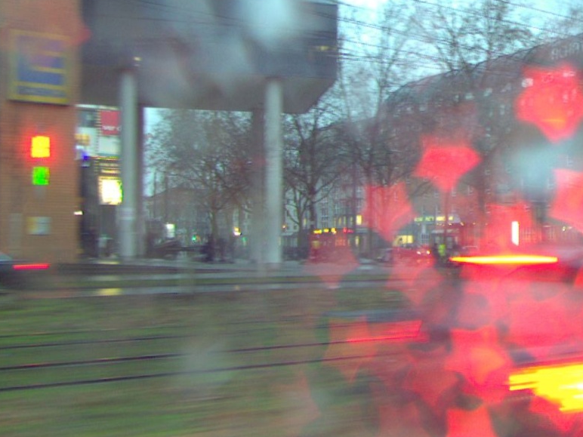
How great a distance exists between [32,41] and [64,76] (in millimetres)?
1880

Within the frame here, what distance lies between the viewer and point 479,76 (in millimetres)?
48689

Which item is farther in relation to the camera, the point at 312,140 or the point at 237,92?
the point at 312,140

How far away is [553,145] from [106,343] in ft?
24.0

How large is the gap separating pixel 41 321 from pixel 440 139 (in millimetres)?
30522

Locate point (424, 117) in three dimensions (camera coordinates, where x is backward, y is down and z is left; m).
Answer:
(-42.95, -5.68, -7.79)

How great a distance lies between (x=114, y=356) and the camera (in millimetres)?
10175

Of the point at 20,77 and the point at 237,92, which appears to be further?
the point at 237,92

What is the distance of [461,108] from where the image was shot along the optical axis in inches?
1593

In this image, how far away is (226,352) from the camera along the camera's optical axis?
1046 centimetres

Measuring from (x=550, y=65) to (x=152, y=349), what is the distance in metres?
6.50

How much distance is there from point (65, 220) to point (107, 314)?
68.1ft

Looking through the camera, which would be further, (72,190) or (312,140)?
(312,140)

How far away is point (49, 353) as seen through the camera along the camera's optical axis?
1062 cm

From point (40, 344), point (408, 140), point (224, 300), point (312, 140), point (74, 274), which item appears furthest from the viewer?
point (312, 140)

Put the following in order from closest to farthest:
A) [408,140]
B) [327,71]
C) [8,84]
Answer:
1. [8,84]
2. [327,71]
3. [408,140]

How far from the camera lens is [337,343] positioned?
11044 mm

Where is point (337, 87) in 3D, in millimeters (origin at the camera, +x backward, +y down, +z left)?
(-53701, -9103, -3432)

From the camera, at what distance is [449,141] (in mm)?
41248

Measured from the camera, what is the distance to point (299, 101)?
48.9 meters

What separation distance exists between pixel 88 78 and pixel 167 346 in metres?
34.9

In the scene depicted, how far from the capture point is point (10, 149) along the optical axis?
27605mm

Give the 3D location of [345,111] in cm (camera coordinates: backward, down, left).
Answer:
(-5851, -811, -439)
